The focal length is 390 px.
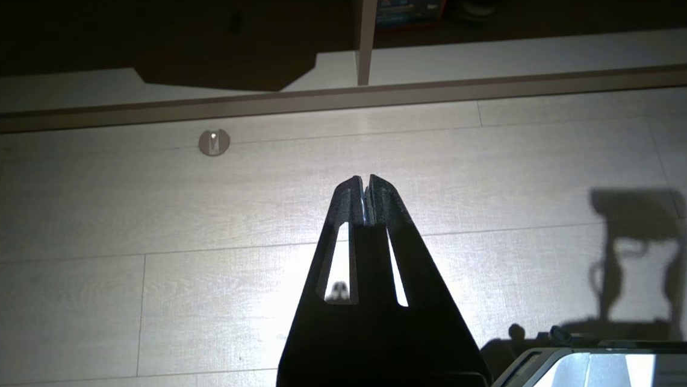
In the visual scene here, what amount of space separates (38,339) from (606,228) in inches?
38.63

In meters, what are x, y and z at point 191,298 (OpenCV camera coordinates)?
(-0.256, 0.176, 0.645)

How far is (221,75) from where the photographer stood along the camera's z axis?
27.04 inches

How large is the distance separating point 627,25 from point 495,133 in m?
0.29

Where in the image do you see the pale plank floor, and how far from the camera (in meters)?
(124, 223), 0.685 meters

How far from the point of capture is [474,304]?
2.112 feet

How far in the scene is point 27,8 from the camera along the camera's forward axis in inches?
28.82

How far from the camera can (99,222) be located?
27.04 inches

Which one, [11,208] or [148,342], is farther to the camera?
[11,208]

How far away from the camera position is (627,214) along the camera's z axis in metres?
0.69

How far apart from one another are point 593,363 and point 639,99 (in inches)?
23.19

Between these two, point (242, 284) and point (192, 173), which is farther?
point (192, 173)

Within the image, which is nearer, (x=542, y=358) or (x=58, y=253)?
(x=542, y=358)

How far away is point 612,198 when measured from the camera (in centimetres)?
69.8

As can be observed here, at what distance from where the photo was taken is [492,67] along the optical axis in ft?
2.26

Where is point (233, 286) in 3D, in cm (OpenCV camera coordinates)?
(-18.5, 15.5, 65.0)

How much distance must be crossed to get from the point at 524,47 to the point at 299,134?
0.42 m

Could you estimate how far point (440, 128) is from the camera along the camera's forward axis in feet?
2.42
